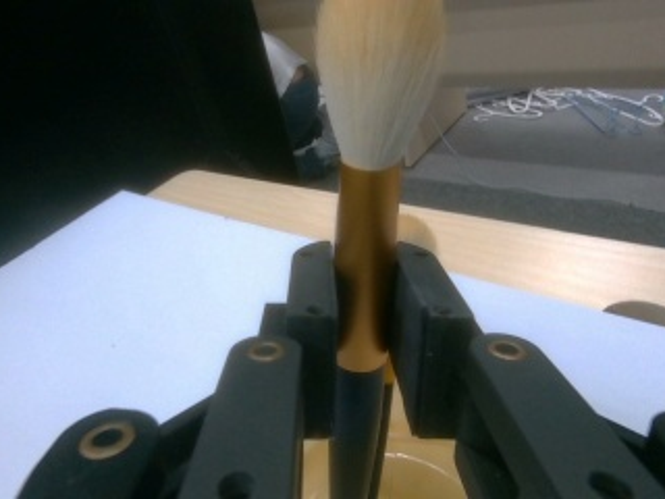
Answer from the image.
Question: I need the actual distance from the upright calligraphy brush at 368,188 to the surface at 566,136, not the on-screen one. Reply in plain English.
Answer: Roughly 2.019 m in a straight line.

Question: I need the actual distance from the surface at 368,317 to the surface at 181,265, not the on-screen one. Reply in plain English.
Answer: Roughly 0.339 m in a straight line.

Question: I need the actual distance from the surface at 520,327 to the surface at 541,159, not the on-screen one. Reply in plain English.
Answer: Roughly 1.646 m in a straight line.

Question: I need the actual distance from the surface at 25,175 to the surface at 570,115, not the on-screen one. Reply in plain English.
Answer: Roughly 2.010 m in a straight line.

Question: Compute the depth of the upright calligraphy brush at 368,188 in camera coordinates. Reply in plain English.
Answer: The camera is 0.088 m from the upright calligraphy brush at 368,188.

